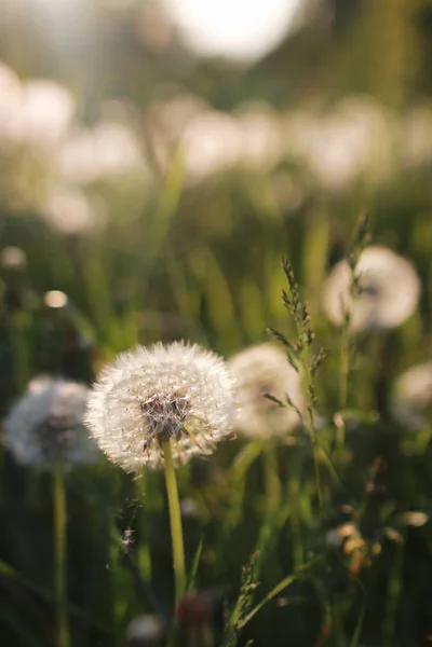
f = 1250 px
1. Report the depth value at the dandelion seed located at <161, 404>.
37.2 cm
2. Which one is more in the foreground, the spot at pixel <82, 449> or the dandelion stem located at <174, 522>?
The dandelion stem located at <174, 522>
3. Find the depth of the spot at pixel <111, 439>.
36.9 cm
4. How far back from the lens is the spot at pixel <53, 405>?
46.7 cm
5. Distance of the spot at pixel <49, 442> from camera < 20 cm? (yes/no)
No
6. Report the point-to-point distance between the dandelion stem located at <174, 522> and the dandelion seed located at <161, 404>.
3.5 cm
